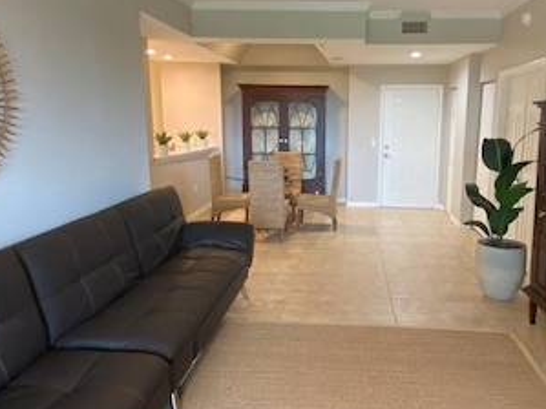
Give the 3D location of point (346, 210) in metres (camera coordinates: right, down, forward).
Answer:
(1.25, 0.09, 7.16)

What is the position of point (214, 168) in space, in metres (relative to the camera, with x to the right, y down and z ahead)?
(-0.65, -0.45, 5.62)

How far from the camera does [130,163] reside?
3.68 metres

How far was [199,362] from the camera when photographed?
2832mm

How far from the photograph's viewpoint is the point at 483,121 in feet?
17.4

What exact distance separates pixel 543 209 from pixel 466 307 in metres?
0.99

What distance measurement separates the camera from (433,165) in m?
7.02

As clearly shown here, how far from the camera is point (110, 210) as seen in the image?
117 inches

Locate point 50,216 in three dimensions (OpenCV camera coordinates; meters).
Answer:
(-1.21, 0.06, 2.71)

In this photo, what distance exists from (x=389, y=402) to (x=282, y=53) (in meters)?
6.02

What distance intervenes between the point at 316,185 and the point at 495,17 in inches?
151

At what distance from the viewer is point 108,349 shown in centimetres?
214

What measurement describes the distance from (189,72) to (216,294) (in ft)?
18.2

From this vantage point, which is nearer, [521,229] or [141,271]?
[141,271]

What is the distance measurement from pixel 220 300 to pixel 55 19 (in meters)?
1.86

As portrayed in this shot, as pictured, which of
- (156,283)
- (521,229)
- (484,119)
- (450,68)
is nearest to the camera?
(156,283)

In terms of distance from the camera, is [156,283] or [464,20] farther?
[464,20]

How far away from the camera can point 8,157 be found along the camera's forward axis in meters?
2.37

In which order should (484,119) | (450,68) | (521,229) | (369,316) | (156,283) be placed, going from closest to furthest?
(156,283)
(369,316)
(521,229)
(484,119)
(450,68)

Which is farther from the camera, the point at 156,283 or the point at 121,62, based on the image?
the point at 121,62

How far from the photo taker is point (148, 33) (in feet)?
14.7

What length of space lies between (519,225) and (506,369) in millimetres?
2290

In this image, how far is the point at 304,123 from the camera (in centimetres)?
743
